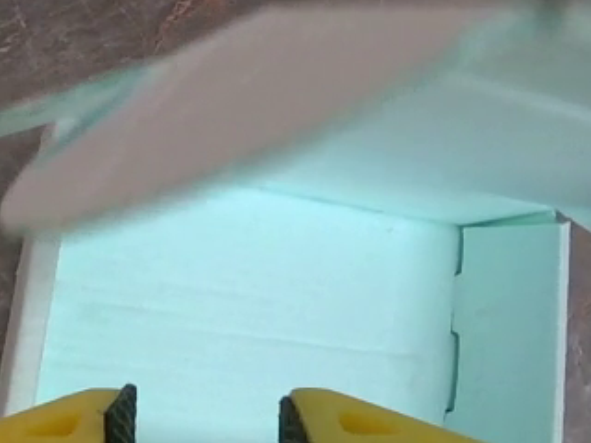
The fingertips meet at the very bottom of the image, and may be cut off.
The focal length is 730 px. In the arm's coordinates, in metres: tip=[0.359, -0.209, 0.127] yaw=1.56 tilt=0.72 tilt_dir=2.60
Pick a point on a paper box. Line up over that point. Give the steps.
Paper box: pixel (244, 298)
Where the gripper would land: (42, 343)
Gap right in the image ≈ 0.061 m
Gap up in the image ≈ 0.011 m
Image right, in the arm's axes = (cos(yaw), sin(yaw)) = (cos(1.56), sin(1.56)) = (0.011, 1.000)
Image up, in the arm's axes = (-sin(yaw), cos(yaw)) = (-1.000, 0.011)
Move = gap right × image right + gap up × image up = 0.061 × (0.011, 1.000) + 0.011 × (-1.000, 0.011) = (-0.010, 0.061) m
Goal = tip + move = (0.359, -0.209) + (-0.010, 0.061) = (0.349, -0.148) m
Distance to move = √((-0.010)² + 0.061²) = 0.062 m
Lined up before the move (within 0.02 m)? 0.062 ≥ 0.02, so no
